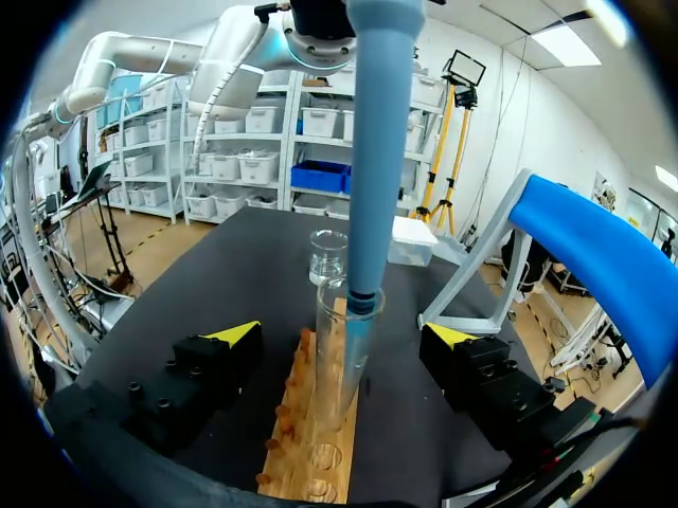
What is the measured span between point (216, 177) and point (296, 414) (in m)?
2.080

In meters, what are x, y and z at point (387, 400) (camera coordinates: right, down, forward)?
(0.051, 0.179, 0.213)

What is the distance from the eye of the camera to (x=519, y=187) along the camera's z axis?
0.664 ft

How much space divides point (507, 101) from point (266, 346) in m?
2.936

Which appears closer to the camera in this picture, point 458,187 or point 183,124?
point 183,124

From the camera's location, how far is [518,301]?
1.640 meters

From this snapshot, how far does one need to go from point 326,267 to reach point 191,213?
230.0 cm

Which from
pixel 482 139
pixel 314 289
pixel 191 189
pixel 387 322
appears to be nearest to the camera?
pixel 387 322

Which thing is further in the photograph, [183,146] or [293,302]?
[183,146]

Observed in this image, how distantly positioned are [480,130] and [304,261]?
7.904ft

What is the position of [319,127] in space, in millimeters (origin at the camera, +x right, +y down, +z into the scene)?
(-189, -939, 1570)

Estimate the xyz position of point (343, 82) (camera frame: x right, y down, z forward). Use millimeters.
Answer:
(1, -1296, 1405)

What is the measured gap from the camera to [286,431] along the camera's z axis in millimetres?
151

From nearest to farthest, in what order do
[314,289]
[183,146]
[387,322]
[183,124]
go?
[387,322] → [314,289] → [183,124] → [183,146]

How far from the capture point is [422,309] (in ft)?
1.187

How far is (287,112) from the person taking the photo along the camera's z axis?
4.883 ft

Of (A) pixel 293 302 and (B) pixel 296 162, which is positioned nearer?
(A) pixel 293 302

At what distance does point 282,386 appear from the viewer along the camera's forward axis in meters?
0.213

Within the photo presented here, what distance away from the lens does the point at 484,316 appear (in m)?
0.351

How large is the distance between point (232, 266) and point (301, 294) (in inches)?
6.09

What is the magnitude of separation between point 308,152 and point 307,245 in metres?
1.902

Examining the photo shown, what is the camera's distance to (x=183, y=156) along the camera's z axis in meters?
1.708

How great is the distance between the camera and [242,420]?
163 mm
